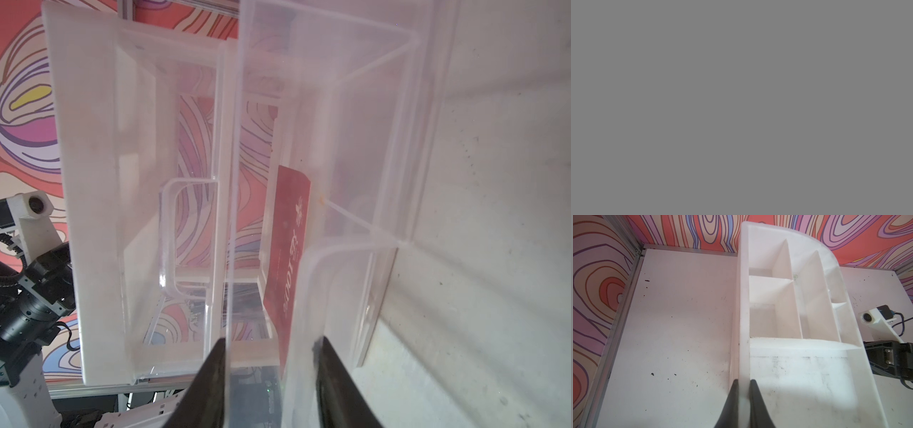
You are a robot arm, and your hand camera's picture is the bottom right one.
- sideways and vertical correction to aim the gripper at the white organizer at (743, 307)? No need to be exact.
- left: 1 millimeter and up: 50 millimeters
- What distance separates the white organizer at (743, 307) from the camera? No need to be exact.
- 105 millimeters
